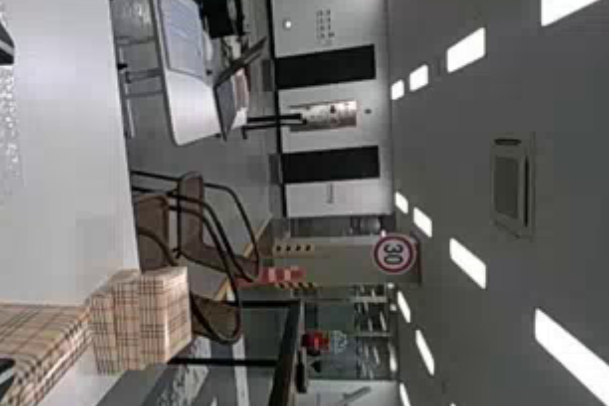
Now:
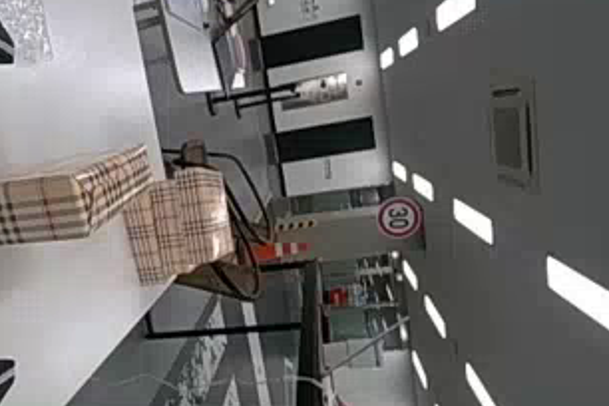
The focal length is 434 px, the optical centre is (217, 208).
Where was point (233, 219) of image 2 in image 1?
[220, 253]
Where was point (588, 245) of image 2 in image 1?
[575, 304]
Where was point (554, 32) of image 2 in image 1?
[557, 91]
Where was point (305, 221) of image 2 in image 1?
[303, 245]
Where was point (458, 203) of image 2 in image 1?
[455, 244]
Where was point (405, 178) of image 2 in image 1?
[406, 209]
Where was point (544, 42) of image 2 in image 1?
[547, 99]
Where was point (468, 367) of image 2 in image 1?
out of view
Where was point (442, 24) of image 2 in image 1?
[452, 66]
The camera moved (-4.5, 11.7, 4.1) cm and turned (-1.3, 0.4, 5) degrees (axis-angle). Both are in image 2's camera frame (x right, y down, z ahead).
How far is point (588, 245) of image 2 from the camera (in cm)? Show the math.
In image 1: (575, 304)
Lens distortion: small
Corrected for the turn = (575, 304) rotated by (1.3, -0.4, -5) degrees = (575, 262)
Disparity in y = 262 - 245 = 17 px
Pixels from centre = 262 - 208 = 54 px
Depth = (focal length × move down - pixels from centre × move ahead) / disparity = (434 × 11.7 - 54 × 4.1) / 17 = (5077.8 - 221.4) / 17 = 4856.4 / 17 = 285.7 cm
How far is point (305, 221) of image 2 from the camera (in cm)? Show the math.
In image 1: (303, 245)
Lens distortion: small
Corrected for the turn = (303, 245) rotated by (1.3, -0.4, -5) degrees = (302, 228)
Disparity in y = 228 - 221 = 7 px, too small to triangulate
Depth by eye ≈ 778.6 cm
